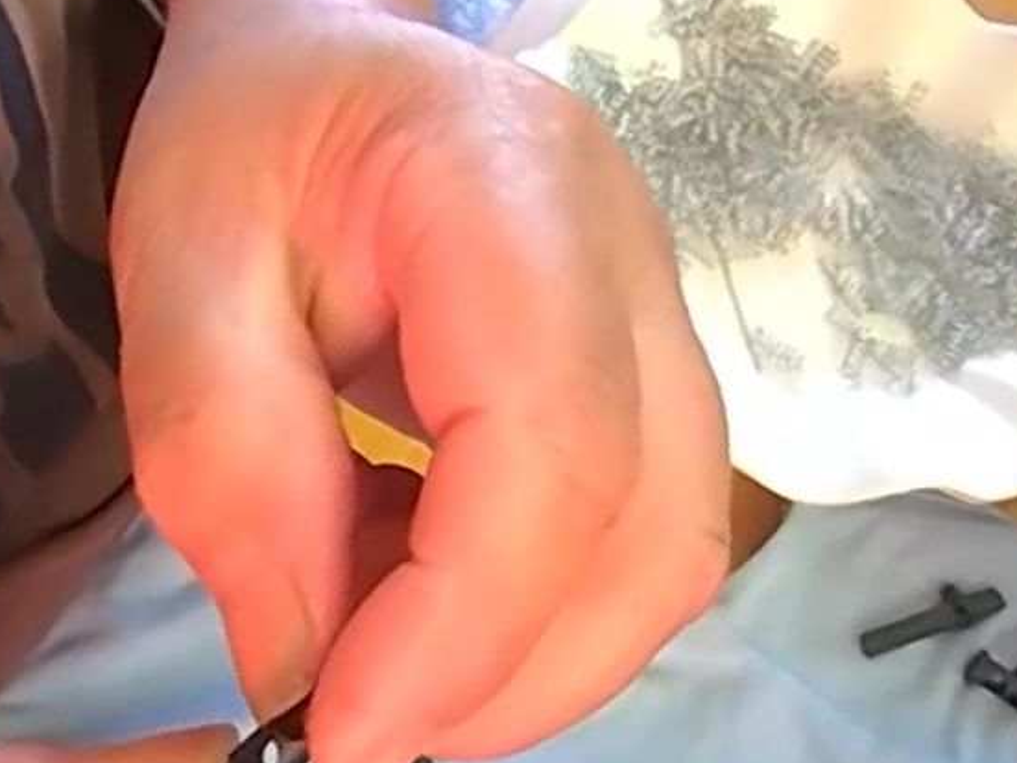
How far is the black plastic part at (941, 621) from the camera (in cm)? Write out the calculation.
Edges: (859, 639), (1004, 596)
Real size ≈ 3.5 cm
Apparent size = sqrt((1004 - 859)^2 + (639 - 596)^2) = 151 px
Focal length ≈ 1210 px
Depth = focal length * real size / apparent size = 1210 * 3.5 / 151 = 28.0 cm
